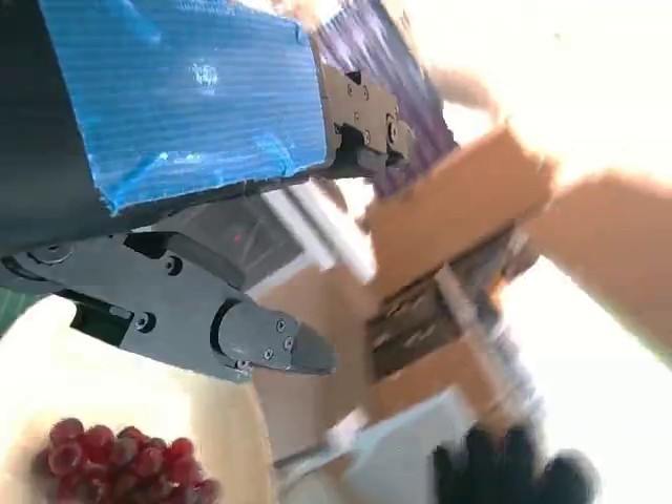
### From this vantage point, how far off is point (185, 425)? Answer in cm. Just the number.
36.8

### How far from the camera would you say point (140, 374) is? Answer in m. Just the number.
0.357

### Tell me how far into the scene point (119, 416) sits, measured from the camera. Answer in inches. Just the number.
12.6

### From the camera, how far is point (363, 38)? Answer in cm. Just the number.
135.7

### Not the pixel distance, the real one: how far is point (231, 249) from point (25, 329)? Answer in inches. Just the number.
56.6

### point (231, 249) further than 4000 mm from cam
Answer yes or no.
no

